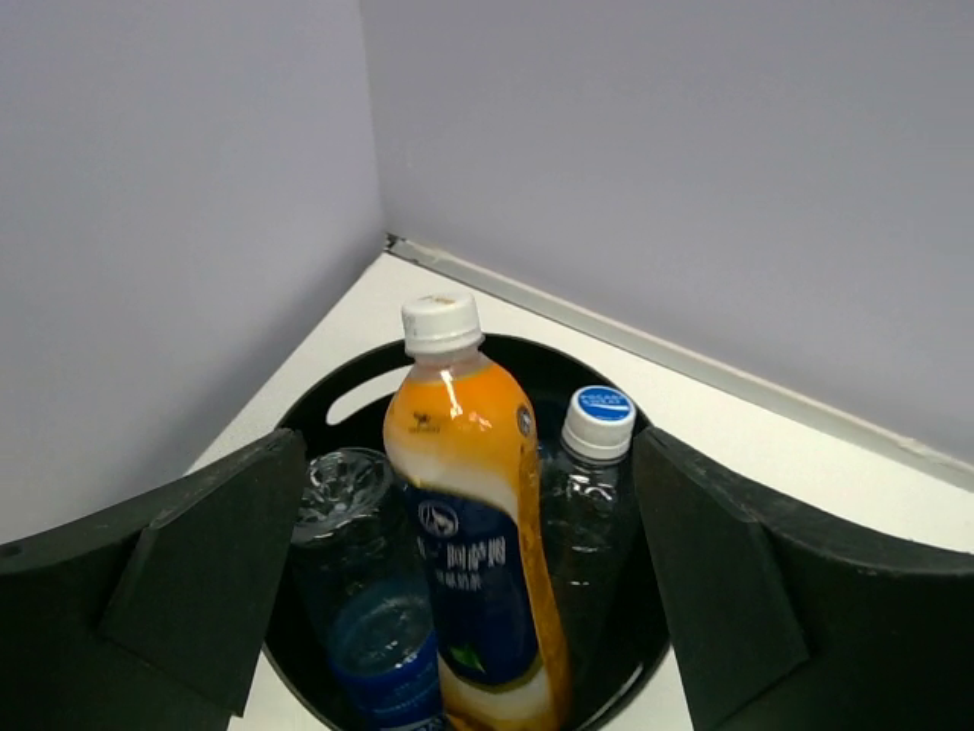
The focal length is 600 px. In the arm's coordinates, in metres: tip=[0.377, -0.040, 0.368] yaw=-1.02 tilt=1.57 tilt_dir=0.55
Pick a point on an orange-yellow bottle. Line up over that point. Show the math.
Orange-yellow bottle: at (461, 440)
Going straight down, the gripper lands at: (455, 584)
Offset right in the picture ≈ -0.001 m
Offset up in the picture ≈ 0.027 m
Picture right, in the arm's axes = (cos(yaw), sin(yaw)) = (cos(-1.02), sin(-1.02)) = (0.523, -0.852)
Picture up, in the arm's axes = (-sin(yaw), cos(yaw)) = (0.852, 0.523)
Move = offset right × picture right + offset up × picture up = -0.001 × (0.523, -0.852) + 0.027 × (0.852, 0.523) = (0.022, 0.015) m
Target = tip + move = (0.377, -0.040) + (0.022, 0.015) = (0.399, -0.025) m
Distance to move = √(0.022² + 0.015²) = 0.027 m
Lined up before moving (within 0.02 m)? 0.027 ≥ 0.02, so no
